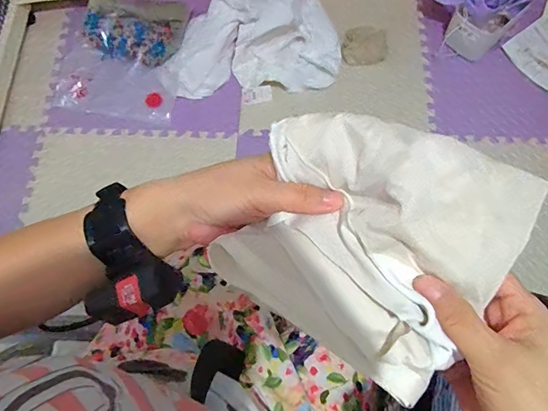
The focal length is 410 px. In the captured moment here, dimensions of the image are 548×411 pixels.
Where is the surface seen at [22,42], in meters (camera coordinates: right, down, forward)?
(-0.770, -0.500, 1.261)

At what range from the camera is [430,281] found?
23.8 cm

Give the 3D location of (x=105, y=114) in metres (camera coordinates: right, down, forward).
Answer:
(-0.499, -0.271, 1.221)

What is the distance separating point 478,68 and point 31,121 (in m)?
1.379

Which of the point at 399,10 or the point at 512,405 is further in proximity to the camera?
the point at 399,10

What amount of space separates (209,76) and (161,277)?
3.393 ft

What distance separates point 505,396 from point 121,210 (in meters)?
0.269

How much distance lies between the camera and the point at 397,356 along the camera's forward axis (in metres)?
0.222

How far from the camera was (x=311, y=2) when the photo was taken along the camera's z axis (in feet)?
3.979

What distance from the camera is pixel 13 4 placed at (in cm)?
120.4

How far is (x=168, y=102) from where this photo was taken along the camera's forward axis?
1219 millimetres

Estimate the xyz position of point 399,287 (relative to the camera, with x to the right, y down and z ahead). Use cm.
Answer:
(7.3, 4.8, 23.6)

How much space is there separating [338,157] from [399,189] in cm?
5.2

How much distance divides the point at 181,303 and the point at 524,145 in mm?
1111

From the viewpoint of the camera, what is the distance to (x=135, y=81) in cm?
122.9

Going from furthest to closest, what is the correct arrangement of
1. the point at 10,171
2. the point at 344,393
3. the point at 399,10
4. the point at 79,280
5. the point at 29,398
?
the point at 399,10 > the point at 10,171 > the point at 344,393 > the point at 79,280 > the point at 29,398

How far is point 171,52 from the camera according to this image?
1.213 m

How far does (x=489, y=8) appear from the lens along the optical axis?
3.757 feet

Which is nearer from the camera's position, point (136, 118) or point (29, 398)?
point (29, 398)

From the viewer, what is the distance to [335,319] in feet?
0.791

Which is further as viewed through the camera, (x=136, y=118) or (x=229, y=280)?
(x=136, y=118)

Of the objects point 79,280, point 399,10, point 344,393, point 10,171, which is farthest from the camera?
point 399,10

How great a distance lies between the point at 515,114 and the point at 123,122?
3.820ft
